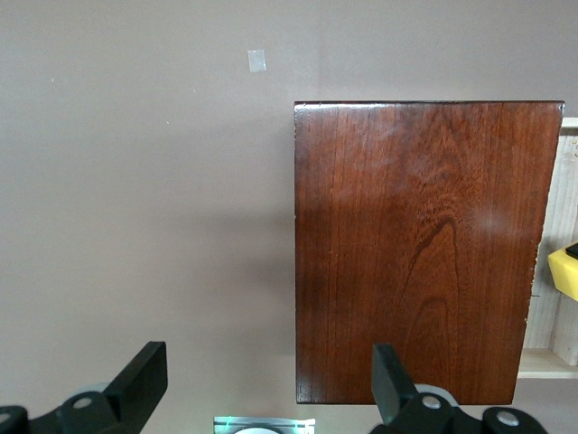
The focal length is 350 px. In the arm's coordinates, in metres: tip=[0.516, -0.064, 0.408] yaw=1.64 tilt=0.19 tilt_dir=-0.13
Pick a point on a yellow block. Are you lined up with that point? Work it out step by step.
Yellow block: pixel (563, 264)
Spot straight below the gripper: (294, 190)
Offset right in the picture: about 0.320 m
Offset up in the picture: about -0.059 m
Picture right, in the arm's axes = (cos(yaw), sin(yaw)) = (cos(1.64), sin(1.64)) = (-0.069, 0.998)
Picture up, in the arm's axes = (-sin(yaw), cos(yaw)) = (-0.998, -0.069)
Move = offset right * picture right + offset up * picture up = 0.320 * (-0.069, 0.998) + (-0.059) * (-0.998, -0.069) = (0.037, 0.323) m
Goal = tip + move = (0.516, -0.064) + (0.037, 0.323) = (0.553, 0.259) m
Length of the move = sqrt(0.037^2 + 0.323^2) = 0.325 m
Lined up (within 0.02 m)? 0.325 >= 0.02, so no
